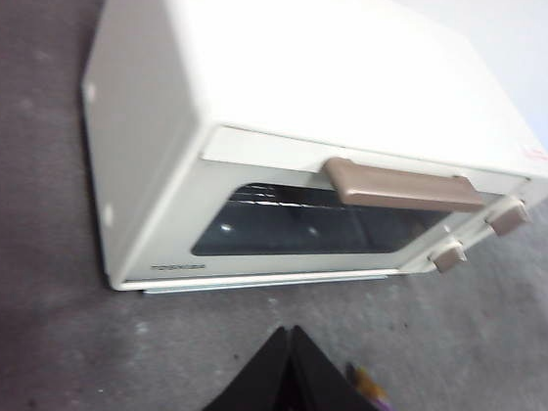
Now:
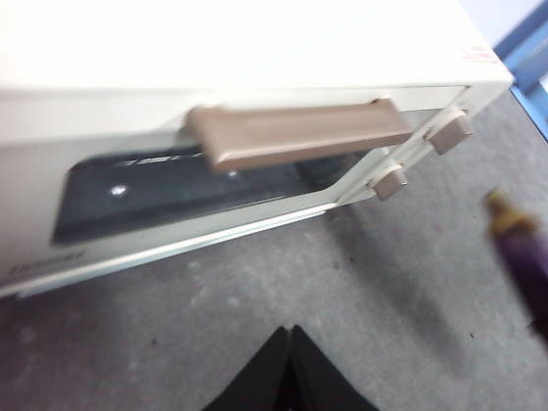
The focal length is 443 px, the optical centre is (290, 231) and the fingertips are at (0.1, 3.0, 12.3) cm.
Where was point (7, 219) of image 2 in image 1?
[178, 220]
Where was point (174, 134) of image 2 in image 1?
[308, 177]
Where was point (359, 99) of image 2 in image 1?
[444, 173]
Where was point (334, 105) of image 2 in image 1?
[424, 174]
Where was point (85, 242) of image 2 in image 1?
[211, 256]
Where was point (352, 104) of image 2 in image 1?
[439, 175]
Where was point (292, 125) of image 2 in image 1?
[395, 181]
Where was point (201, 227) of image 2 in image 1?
[288, 266]
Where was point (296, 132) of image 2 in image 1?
[397, 186]
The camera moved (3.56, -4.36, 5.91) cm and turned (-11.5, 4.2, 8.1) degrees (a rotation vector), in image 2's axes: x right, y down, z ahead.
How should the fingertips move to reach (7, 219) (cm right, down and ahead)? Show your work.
Match in image 1: (178, 220)
Lens distortion: small
Without the rotation = (178, 220) rotated by (11.5, -4.2, -8.1) degrees = (133, 148)
Disparity in x = 133 − 7 = 126 px
Pixels from centre = 133 − 290 = -157 px
Depth = (focal length × move right − pixels from centre × move ahead) ÷ disparity = (443 × 3.56 − (-157) × 5.91) ÷ 126 = (1577.08 − (-927.87)) ÷ 126 = 2504.95 ÷ 126 = 19.9 cm
Right of the camera = (x − centre x) × depth ÷ focal length = (7 − 290) × 19.9 ÷ 443 = -12.7 cm
Down from the camera = (y − centre y) × depth ÷ focal length = (219 − 231) × 19.9 ÷ 443 = -0.5 cm
From the fingertips = (right, down, depth) − fingertips = (-12.7, -0.5, 19.9) − (0.1, 3.0, 12.3) = (-12.8, -3.5, 7.6) cm
If I closed now, would that point be between the fingertips? no
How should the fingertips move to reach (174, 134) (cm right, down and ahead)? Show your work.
Match in image 1: (308, 177)
Lens distortion: small
Without the rotation = (308, 177) rotated by (11.5, -4.2, -8.1) degrees = (261, 84)
Disparity in x = 261 − 174 = 87 px
Pixels from centre = 261 − 290 = -29 px
Depth = (focal length × move right − pixels from centre × move ahead) ÷ disparity = (443 × 3.56 − (-29) × 5.91) ÷ 87 = (1577.08 − (-171.39)) ÷ 87 = 1748.47 ÷ 87 = 20.1 cm
Right of the camera = (x − centre x) × depth ÷ focal length = (174 − 290) × 20.1 ÷ 443 = -5.3 cm
Down from the camera = (y − centre y) × depth ÷ focal length = (134 − 231) × 20.1 ÷ 443 = -4.4 cm
From the fingertips = (right, down, depth) − fingertips = (-5.3, -4.4, 20.1) − (0.1, 3.0, 12.3) = (-5.4, -7.4, 7.8) cm
If I closed now, would that point be between the fingertips? no
